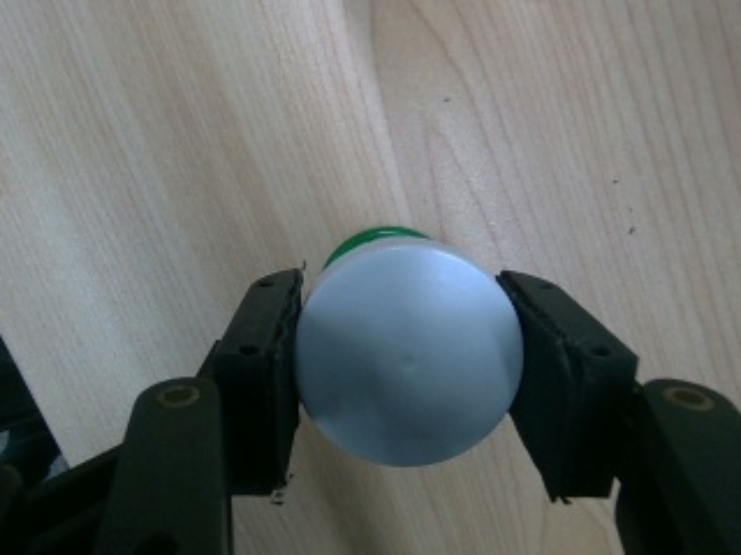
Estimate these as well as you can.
the bottle depth from viewpoint - 8.3 centimetres
the bottle aperture needed - 3.8 centimetres
